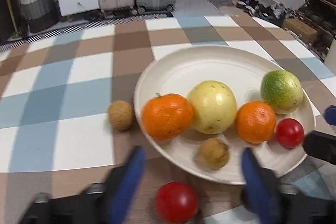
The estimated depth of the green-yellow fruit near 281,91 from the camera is 194 millimetres.
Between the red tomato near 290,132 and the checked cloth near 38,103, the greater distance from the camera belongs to the checked cloth.
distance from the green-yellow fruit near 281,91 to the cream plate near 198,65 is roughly 120 millimetres
